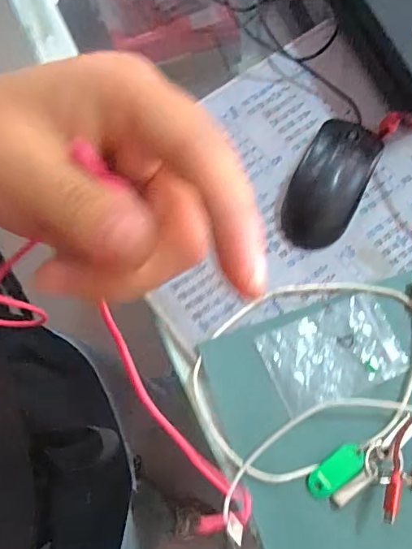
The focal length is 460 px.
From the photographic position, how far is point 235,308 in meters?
0.371

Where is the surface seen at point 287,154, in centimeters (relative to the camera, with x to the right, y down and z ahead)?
(7.3, -9.8, 41.4)

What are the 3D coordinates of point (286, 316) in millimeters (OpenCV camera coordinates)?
(66, 37, 362)

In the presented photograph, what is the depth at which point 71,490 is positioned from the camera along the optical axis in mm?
336

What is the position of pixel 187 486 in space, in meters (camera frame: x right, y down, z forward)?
(-0.045, 0.544, 1.112)

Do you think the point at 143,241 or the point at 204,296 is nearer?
the point at 143,241

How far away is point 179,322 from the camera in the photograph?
372 millimetres

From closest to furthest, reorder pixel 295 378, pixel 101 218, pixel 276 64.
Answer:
pixel 101 218, pixel 295 378, pixel 276 64

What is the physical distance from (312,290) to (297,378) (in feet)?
0.236

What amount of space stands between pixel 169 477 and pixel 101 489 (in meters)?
0.840

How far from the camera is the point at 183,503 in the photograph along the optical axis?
3.569ft

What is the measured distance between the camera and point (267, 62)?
1.435ft

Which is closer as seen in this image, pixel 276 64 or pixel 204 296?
pixel 204 296

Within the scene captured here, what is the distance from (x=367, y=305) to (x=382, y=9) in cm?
22.9

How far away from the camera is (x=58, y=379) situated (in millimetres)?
389

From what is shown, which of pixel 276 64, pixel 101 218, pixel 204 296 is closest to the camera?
pixel 101 218

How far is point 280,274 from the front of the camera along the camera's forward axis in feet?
1.232

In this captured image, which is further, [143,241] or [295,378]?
[295,378]

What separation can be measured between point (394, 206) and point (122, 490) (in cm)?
33.3

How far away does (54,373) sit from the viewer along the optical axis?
39.0 cm

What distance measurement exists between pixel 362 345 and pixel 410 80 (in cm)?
20.5

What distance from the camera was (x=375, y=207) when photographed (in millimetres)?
384

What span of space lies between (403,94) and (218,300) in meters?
0.217
